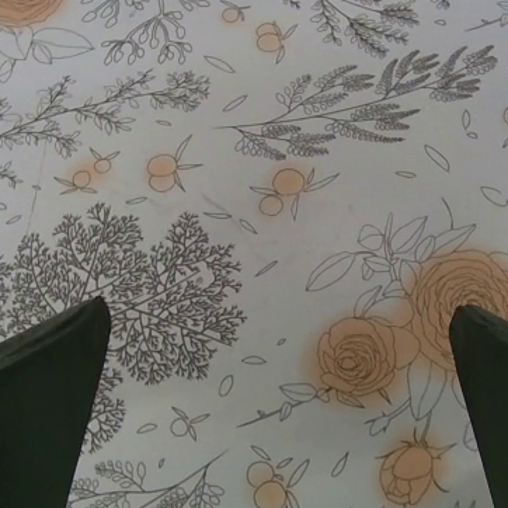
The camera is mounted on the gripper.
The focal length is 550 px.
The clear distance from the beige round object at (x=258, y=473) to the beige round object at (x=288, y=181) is 93 mm.
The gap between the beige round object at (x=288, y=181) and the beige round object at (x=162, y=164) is 37 mm.
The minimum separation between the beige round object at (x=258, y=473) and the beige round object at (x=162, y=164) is 106 mm.
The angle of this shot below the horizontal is 75°.
